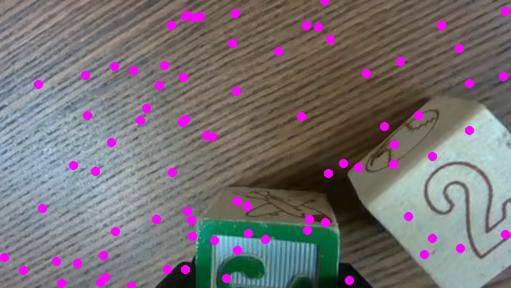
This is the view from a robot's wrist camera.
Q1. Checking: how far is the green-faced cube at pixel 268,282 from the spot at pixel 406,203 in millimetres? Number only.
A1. 32

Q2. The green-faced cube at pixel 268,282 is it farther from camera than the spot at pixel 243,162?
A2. No.

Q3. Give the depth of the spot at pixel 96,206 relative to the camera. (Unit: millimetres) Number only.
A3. 121

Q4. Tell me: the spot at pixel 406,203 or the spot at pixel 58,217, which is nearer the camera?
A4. spot at pixel 406,203

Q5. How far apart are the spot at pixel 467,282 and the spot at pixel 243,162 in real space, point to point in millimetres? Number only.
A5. 61

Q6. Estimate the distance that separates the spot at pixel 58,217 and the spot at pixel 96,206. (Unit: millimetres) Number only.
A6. 13

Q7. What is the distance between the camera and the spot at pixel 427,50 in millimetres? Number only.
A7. 103

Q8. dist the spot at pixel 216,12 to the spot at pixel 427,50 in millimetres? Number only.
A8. 56

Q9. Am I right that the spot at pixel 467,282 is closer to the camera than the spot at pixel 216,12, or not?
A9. Yes.

